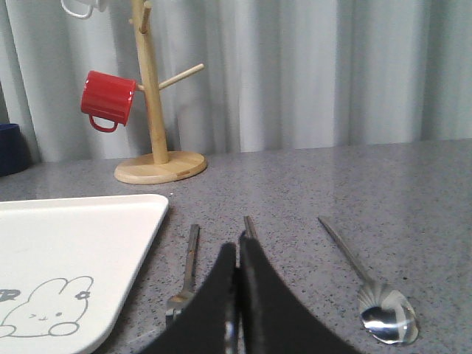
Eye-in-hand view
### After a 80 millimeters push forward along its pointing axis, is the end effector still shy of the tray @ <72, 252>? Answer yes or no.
Yes.

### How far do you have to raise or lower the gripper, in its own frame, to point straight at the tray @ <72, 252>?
133 millimeters down.

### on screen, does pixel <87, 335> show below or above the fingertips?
Below.

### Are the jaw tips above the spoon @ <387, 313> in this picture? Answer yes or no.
Yes.

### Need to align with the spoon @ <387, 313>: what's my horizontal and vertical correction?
99 millimeters right; 106 millimeters down.

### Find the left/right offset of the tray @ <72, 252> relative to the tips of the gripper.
163 millimeters left.

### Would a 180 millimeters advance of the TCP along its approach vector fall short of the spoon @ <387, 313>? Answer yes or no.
No.

